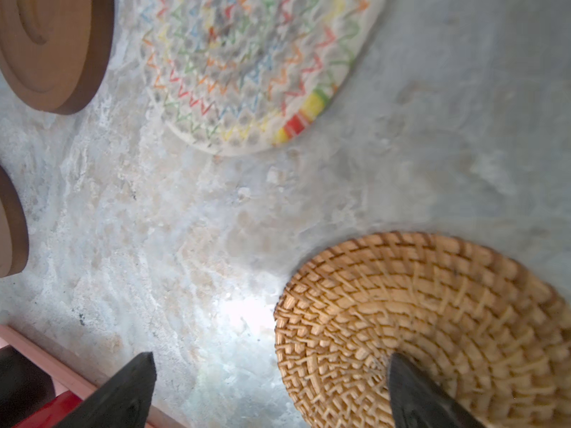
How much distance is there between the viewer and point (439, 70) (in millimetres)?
83

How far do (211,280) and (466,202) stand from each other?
11.5 cm

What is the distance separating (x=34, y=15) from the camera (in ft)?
0.445

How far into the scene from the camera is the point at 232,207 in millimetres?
116

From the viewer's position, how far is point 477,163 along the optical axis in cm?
8.2

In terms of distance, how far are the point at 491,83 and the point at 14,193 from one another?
312 millimetres

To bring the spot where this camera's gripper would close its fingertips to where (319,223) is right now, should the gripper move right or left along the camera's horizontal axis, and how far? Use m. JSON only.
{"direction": "right", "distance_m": 0.023}

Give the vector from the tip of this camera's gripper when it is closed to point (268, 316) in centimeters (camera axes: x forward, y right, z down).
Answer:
(2.8, 0.0, -0.8)

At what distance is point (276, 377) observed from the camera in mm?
122

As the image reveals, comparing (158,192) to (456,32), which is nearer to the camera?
(456,32)

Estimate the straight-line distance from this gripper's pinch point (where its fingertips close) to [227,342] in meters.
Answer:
0.048

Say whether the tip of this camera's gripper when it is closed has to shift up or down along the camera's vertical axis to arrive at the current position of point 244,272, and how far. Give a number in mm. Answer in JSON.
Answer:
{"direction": "up", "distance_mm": 29}

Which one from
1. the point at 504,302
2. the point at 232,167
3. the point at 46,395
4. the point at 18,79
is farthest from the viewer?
the point at 46,395

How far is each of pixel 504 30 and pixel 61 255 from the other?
27.6 centimetres

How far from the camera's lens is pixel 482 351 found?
0.269 feet

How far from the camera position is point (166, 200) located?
0.428 ft

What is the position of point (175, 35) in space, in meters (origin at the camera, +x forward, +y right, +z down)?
(0.105, -0.048, -0.072)

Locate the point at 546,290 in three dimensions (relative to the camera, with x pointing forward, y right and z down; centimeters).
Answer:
(7.6, 7.6, 2.1)

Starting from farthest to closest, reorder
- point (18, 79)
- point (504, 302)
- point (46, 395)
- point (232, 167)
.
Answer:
1. point (46, 395)
2. point (18, 79)
3. point (232, 167)
4. point (504, 302)

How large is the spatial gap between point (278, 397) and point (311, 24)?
157 millimetres

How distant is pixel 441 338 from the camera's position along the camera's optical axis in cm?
8.6

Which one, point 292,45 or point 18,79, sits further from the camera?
point 18,79

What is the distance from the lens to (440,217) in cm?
8.7

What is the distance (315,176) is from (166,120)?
0.073 metres

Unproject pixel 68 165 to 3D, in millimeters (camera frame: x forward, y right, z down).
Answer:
(157, -152, -32)

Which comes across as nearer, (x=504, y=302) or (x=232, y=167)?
(x=504, y=302)

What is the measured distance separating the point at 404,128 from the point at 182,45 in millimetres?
96
